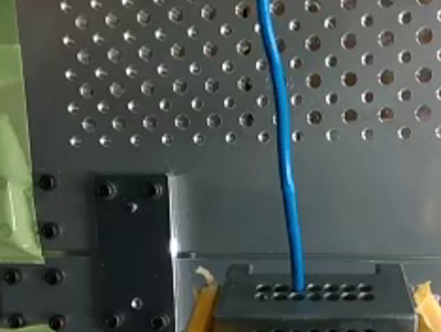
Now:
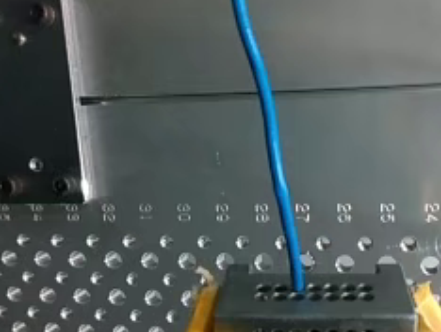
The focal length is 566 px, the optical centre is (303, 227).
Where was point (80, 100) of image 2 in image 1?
[176, 254]
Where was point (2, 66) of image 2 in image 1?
[116, 226]
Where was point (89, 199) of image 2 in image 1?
[177, 331]
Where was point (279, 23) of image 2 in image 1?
[339, 205]
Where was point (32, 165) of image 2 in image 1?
[134, 303]
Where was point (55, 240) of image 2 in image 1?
out of view
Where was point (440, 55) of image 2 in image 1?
out of view
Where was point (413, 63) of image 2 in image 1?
out of view
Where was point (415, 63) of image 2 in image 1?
out of view
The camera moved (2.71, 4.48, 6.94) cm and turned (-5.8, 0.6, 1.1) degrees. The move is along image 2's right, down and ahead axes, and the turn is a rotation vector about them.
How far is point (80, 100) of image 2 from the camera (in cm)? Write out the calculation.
Same point in image 1: (176, 254)
Lens distortion: small
With the camera's turn undone = (176, 254) rotated by (5.8, -0.6, -1.1) degrees = (170, 199)
Parallax in y = 199 − 100 = 99 px
Pixels from centre = 199 − 227 = -28 px
Depth = (focal length × move down − pixels from centre × move ahead) / parallax = (566 × 4.48 − (-28) × 6.94) / 99 = (2535.68 − (-194.32)) / 99 = 2730 / 99 = 27.6 cm
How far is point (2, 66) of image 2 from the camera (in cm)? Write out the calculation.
Same point in image 1: (116, 226)
Lens distortion: small
With the camera's turn undone = (116, 226) rotated by (5.8, -0.6, -1.1) degrees = (108, 172)
Parallax in x = 108 − 2 = 106 px
Pixels from centre = 108 − 303 = -195 px
Depth = (focal length × move right − pixels from centre × move ahead) / parallax = (566 × 2.71 − (-195) × 6.94) / 106 = (1533.86 − (-1353.3)) / 106 = 2887.16 / 106 = 27.2 cm
